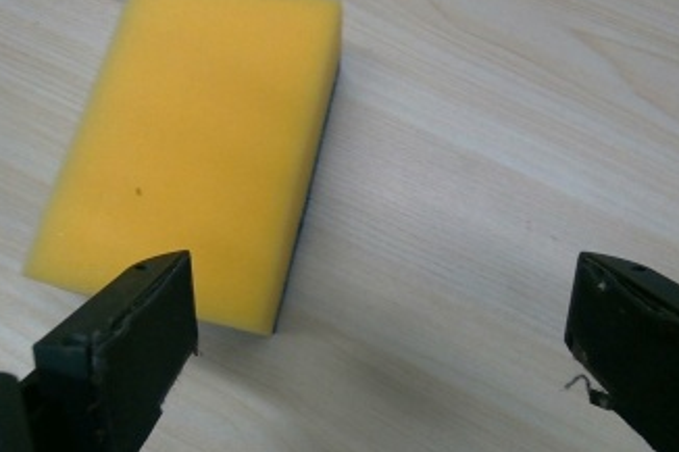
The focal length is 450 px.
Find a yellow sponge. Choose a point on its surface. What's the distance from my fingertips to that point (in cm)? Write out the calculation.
Where the fingertips would meet: at (376, 269), depth ≈ 11.2 cm
Yellow sponge: at (186, 173), depth ≈ 13.1 cm
Forward = object depth - fingertip depth = 13.1 - 11.2 = 1.9 cm
Right of the fingertips ≈ -5.3 cm
Down from the fingertips ≈ -2.7 cm
Total distance = √(forward² + right² + down²) = √(1.9² + (-5.3)² + (-2.7)²) = 6.2 cm
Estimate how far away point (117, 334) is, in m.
0.07
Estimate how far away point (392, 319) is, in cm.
15.6
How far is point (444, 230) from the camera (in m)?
0.16
